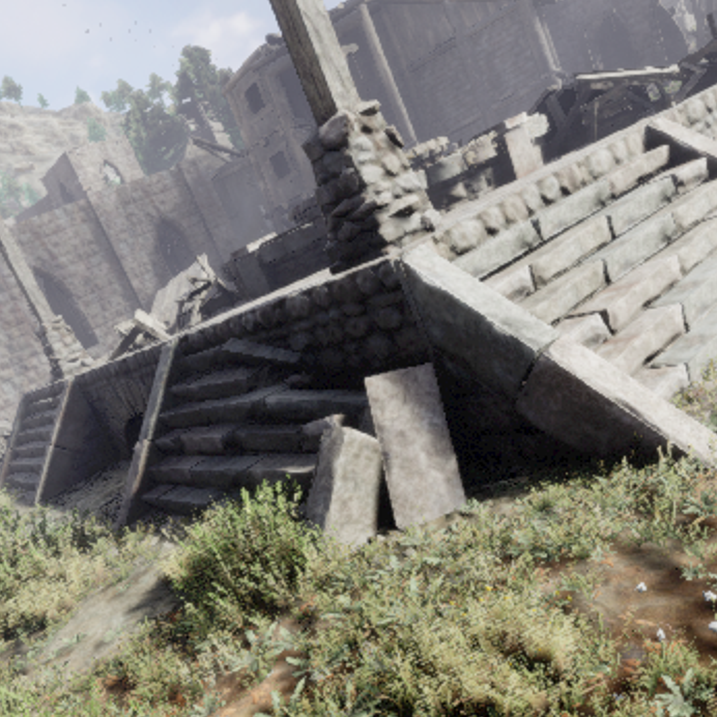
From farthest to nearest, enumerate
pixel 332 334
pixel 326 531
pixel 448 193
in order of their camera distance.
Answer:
pixel 448 193
pixel 332 334
pixel 326 531

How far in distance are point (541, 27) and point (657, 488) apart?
1187 inches

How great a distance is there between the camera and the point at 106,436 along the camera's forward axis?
11.1 m

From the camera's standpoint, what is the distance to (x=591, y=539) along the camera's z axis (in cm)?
356

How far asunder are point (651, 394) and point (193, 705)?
3227mm

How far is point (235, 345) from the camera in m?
6.66

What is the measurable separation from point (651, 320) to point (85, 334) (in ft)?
93.3

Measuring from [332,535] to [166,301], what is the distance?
1016 cm

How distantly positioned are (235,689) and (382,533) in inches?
60.7

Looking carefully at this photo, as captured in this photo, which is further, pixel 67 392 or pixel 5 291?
pixel 5 291

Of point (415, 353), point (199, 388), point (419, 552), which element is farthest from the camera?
point (199, 388)

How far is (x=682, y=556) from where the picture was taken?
10.6 ft

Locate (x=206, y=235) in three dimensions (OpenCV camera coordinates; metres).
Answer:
(-7.69, -5.93, 33.67)

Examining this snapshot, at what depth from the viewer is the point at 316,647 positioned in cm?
321

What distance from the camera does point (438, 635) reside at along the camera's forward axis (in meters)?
2.88

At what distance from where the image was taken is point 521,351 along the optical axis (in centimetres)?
444

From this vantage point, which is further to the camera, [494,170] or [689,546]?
[494,170]

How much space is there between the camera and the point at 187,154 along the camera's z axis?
172 feet

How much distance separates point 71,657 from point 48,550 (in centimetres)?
198

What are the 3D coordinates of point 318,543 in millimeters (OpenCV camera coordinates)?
(-253, 1140, 3932)

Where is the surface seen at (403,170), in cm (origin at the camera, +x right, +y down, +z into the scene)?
(34, -153, 603)

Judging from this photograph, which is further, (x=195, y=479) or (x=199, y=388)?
(x=199, y=388)

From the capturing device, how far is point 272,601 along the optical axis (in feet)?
13.5
